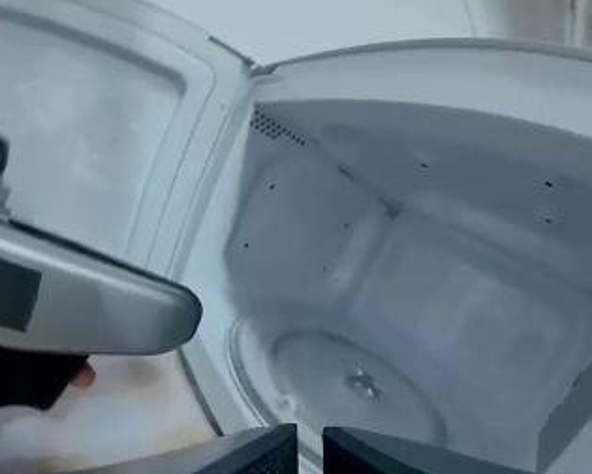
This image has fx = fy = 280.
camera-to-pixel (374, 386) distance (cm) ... 23.2
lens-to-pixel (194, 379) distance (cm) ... 18.1
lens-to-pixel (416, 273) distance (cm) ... 35.6
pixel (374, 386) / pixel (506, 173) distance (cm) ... 20.4
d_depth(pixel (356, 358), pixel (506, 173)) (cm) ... 11.1
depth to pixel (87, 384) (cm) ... 10.6
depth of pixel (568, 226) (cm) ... 15.4
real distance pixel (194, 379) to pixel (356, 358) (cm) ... 16.4
